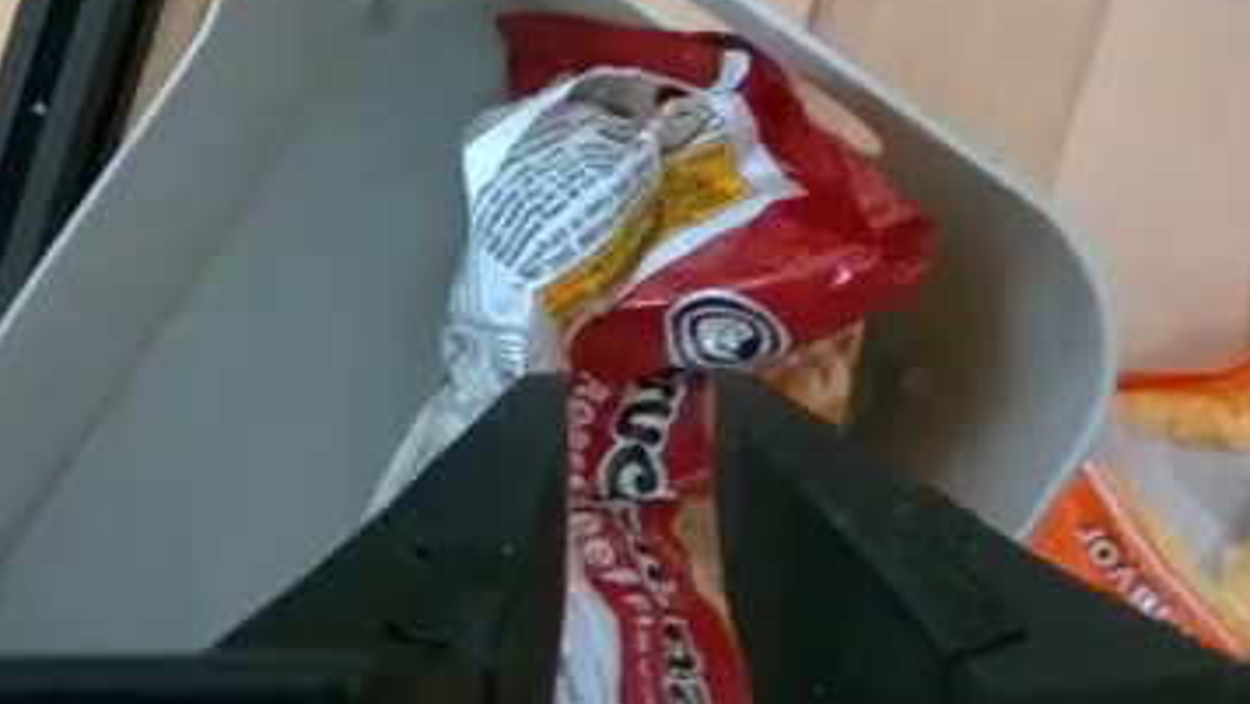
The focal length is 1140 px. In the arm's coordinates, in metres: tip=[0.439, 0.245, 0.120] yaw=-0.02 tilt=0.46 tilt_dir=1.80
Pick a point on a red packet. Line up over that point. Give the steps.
Red packet: pixel (688, 285)
Spot straight below the gripper: (652, 400)
Error right in the image ~ 0.005 m
Error up in the image ~ 0.014 m
Image right, in the arm's axes = (cos(yaw), sin(yaw)) = (cos(-0.02), sin(-0.02)) = (1.000, -0.020)
Image up, in the arm's axes = (-sin(yaw), cos(yaw)) = (0.020, 1.000)
Move = error right * image right + error up * image up = 0.005 * (1.000, -0.020) + 0.014 * (0.020, 1.000) = (0.005, 0.014) m
Goal = tip + move = (0.439, 0.245) + (0.005, 0.014) = (0.444, 0.259) m
Distance to move = sqrt(0.005**2 + 0.014**2) = 0.015 m
Lined up to begin with (within 0.02 m)? 0.015 < 0.02, so yes
